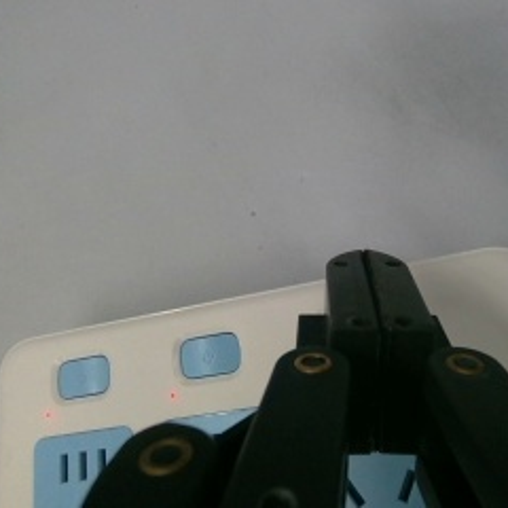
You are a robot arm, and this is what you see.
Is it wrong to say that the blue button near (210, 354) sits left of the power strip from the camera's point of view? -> yes
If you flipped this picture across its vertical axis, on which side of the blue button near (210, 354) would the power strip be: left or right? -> right
